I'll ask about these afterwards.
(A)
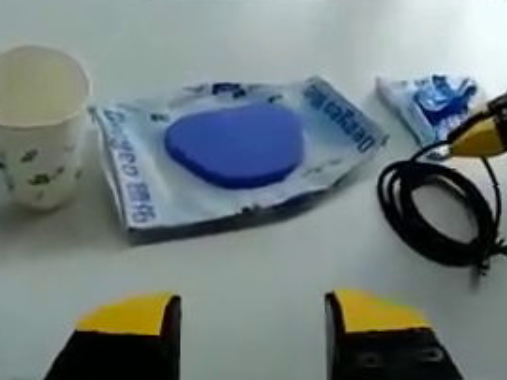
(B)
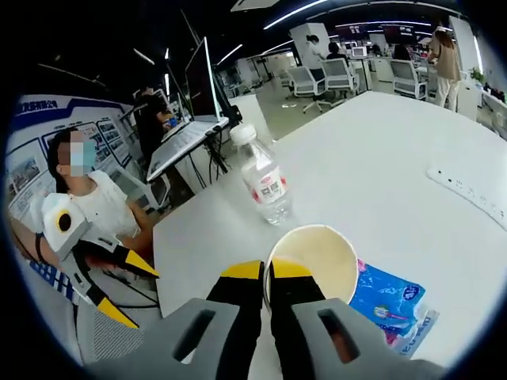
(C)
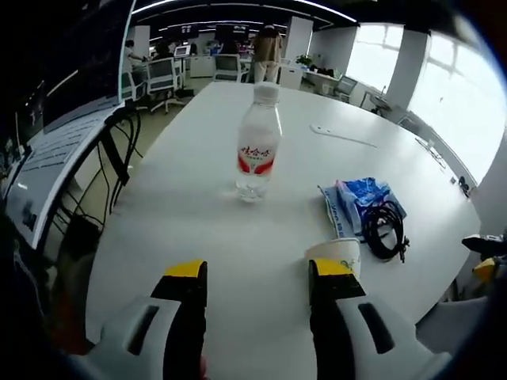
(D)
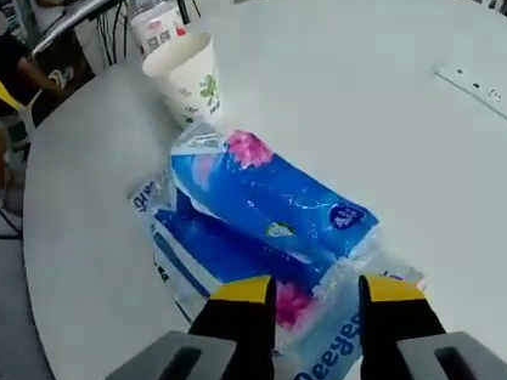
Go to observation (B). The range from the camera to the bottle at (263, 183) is 22.3 cm.
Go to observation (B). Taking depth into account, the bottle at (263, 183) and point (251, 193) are 3.4 cm apart.
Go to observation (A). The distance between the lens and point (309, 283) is 24.1 cm.
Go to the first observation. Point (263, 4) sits 47.1 cm from the camera.
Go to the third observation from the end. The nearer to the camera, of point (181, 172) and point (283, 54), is point (181, 172).
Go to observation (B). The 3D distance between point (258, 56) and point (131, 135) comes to 461.7 cm.
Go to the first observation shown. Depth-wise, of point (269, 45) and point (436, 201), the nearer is point (436, 201).
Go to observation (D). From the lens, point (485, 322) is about 10.5 cm away.
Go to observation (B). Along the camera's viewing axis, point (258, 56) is 441.2 cm out.
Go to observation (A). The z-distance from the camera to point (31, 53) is 19.3 cm.
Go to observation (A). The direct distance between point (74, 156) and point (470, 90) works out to 40.8 cm.
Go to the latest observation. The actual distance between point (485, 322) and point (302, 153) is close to 20.2 cm.
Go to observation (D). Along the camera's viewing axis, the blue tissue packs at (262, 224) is 14.4 cm out.
